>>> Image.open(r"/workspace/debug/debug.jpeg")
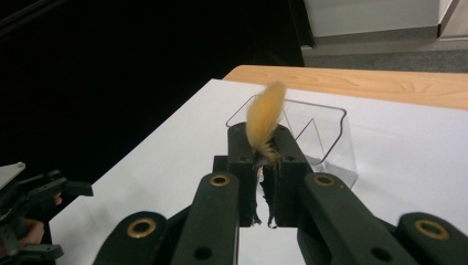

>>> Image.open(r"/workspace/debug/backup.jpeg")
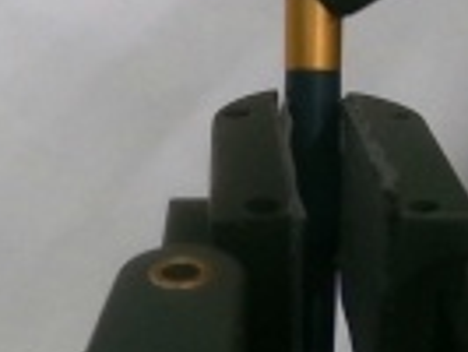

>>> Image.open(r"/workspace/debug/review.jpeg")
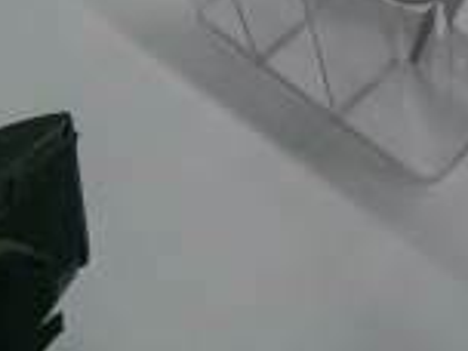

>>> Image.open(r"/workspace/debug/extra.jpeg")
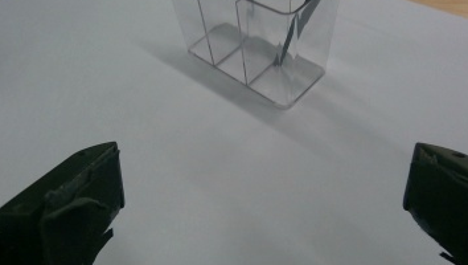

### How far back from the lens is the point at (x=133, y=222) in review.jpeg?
around 23.7 cm

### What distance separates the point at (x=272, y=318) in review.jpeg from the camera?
around 20.7 cm

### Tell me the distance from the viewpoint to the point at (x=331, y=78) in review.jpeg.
around 20.8 cm

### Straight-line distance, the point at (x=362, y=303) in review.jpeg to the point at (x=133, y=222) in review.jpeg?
around 8.3 cm

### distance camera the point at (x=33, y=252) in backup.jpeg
around 20.7 cm

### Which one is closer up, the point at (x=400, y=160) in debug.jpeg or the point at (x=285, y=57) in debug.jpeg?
the point at (x=400, y=160) in debug.jpeg

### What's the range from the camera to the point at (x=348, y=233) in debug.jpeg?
around 5.0 cm

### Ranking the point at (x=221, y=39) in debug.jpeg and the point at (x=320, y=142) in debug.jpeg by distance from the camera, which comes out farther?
the point at (x=221, y=39) in debug.jpeg

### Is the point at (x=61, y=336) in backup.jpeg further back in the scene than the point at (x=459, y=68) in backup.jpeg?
no

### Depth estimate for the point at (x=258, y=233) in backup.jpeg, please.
around 8.0 cm

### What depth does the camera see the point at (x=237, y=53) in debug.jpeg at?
around 145.7 cm

